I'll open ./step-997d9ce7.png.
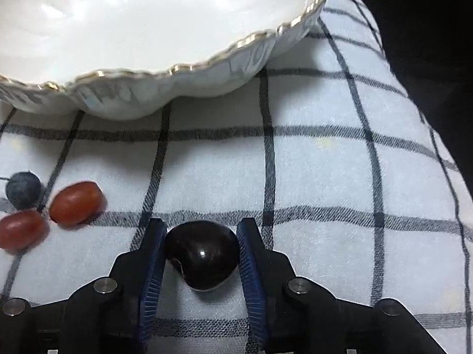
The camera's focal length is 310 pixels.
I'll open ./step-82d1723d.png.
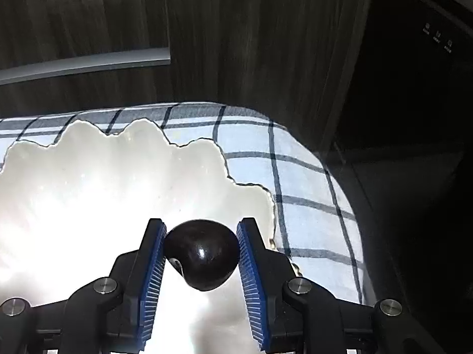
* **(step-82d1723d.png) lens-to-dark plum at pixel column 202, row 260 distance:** 10.4 cm
